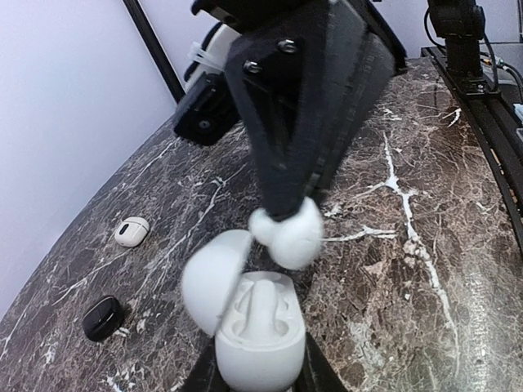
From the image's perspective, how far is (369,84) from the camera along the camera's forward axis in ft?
0.308

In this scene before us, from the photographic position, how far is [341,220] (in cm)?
25.4

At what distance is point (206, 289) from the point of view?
76 mm

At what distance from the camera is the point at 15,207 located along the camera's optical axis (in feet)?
1.387

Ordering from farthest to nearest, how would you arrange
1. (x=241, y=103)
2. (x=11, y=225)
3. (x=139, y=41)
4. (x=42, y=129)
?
(x=139, y=41), (x=42, y=129), (x=11, y=225), (x=241, y=103)

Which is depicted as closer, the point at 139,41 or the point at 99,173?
the point at 99,173

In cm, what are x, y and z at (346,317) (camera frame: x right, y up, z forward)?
(6.6, -8.6, 18.2)

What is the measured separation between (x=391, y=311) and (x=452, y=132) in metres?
0.239

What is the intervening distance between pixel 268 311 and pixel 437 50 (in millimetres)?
696

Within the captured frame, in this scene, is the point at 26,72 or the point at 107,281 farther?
the point at 26,72

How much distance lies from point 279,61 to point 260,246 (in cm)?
19.4

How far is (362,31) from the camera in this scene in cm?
8.5

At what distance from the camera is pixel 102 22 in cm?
59.3

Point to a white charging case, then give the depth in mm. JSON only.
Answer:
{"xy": [261, 334], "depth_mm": 62}

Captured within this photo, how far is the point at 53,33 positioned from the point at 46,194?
393 millimetres

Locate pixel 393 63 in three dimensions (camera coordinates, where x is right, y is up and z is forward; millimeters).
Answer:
(58, 57, 99)

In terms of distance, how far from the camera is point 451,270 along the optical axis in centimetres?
16.9

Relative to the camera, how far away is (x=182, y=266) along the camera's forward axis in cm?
28.9
